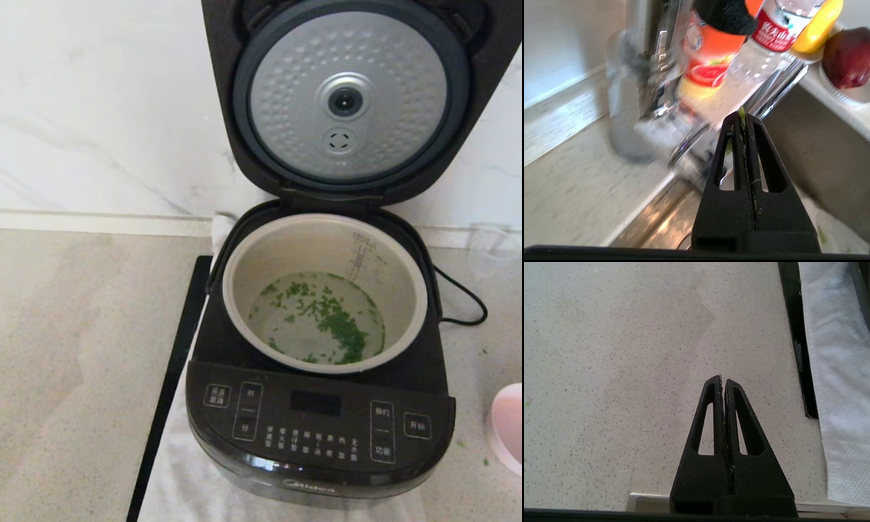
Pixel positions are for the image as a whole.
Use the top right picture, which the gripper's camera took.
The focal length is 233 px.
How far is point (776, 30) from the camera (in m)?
0.274
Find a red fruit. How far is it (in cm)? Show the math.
Pixel: (849, 57)
Edge pixels: (845, 30), (855, 87)
Size in pixels = √((855 - 845)² + (87 - 30)²) = 58 px
Real size ≈ 9.5 cm
Distance = focal length × real size / size in pixels = 233 × 9.5 / 58 = 38.2 cm
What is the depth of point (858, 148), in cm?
38.6
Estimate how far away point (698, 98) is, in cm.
28.5
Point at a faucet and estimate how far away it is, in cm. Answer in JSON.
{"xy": [633, 108], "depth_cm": 16.9}
